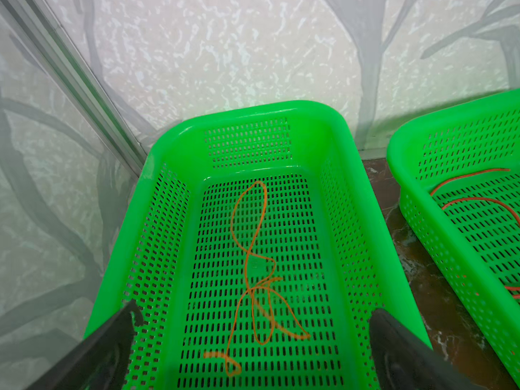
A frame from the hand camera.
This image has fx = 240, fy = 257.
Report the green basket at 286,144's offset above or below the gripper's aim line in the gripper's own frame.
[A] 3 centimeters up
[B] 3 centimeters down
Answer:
B
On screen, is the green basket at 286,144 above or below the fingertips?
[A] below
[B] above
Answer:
B
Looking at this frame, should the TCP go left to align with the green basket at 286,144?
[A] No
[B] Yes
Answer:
A
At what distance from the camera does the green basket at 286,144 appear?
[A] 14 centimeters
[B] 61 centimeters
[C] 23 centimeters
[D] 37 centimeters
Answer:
D
